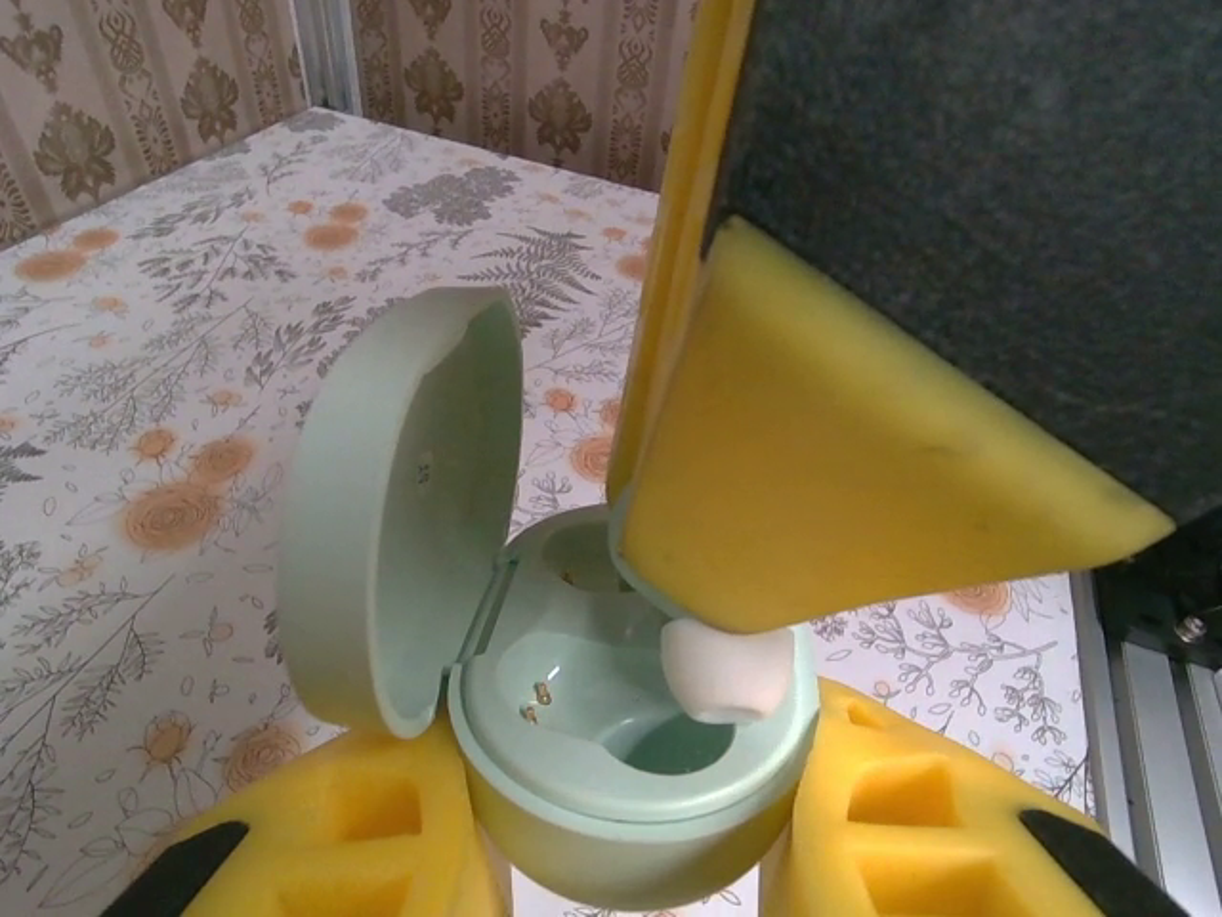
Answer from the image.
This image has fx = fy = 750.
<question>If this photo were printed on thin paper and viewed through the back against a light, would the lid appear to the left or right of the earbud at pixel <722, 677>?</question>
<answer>right</answer>
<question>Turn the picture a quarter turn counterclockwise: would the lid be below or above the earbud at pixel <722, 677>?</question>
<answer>below</answer>
